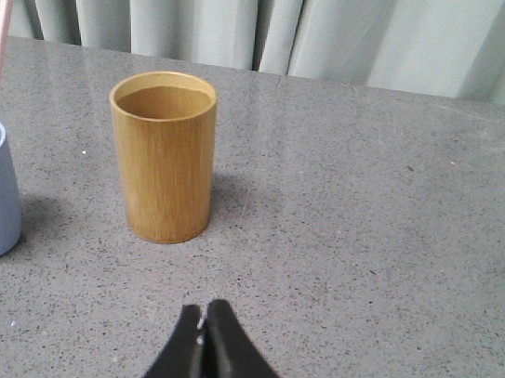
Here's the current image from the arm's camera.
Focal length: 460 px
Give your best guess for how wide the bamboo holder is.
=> 7.6 centimetres
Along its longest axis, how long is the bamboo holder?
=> 14.5 centimetres
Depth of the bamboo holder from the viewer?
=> 39.3 centimetres
